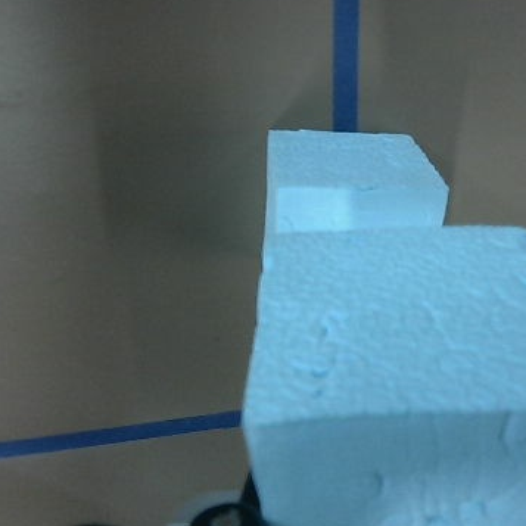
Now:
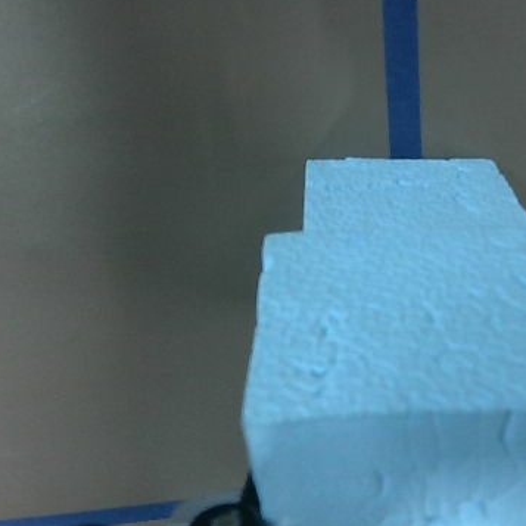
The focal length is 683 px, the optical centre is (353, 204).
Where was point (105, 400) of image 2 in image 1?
[85, 331]
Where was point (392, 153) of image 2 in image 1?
[335, 127]
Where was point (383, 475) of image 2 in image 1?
moved
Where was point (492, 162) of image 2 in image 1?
[410, 136]
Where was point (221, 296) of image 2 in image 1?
[192, 242]
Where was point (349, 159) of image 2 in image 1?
[302, 130]
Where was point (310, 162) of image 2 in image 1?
[271, 131]
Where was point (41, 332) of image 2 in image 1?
[36, 269]
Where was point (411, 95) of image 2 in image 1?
[351, 83]
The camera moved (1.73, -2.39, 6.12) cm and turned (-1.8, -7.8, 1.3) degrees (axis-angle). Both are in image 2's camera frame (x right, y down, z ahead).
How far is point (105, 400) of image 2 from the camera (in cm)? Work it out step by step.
In image 1: (85, 331)
Lens distortion: small
Without the rotation = (85, 331) rotated by (1.8, 7.8, -1.3) degrees = (191, 309)
Shift in y = 309 - 400 = -91 px
Pixels from centre = 309 - 204 = 105 px
Depth = (focal length * move down - pixels from centre * move ahead) / shift = (683 * (-2.39) - 105 * 6.12) / (-91) = (-1632.37 - 642.6) / (-91) = -2274.97 / (-91) = 25.0 cm
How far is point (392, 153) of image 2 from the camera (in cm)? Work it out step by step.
In image 1: (335, 127)
Lens distortion: small
Without the rotation = (335, 127) rotated by (1.8, 7.8, -1.3) degrees = (426, 104)
Shift in y = 104 - 153 = -49 px
Pixels from centre = 104 - 204 = -100 px
Depth = (focal length * move down - pixels from centre * move ahead) / shift = (683 * (-2.39) - (-100) * 6.12) / (-49) = (-1632.37 - (-612)) / (-49) = -1020.37 / (-49) = 20.8 cm
